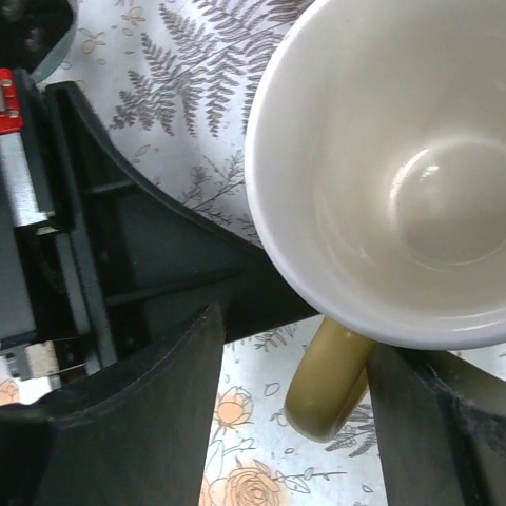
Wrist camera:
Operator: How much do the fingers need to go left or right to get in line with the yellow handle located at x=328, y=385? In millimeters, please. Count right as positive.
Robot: 9
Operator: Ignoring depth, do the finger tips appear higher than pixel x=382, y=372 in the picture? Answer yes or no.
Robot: yes
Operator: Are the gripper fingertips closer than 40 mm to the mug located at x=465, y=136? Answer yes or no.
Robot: no
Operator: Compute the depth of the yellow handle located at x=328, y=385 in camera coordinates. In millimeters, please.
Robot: 115
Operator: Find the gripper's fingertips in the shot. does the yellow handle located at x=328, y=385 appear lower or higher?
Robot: lower
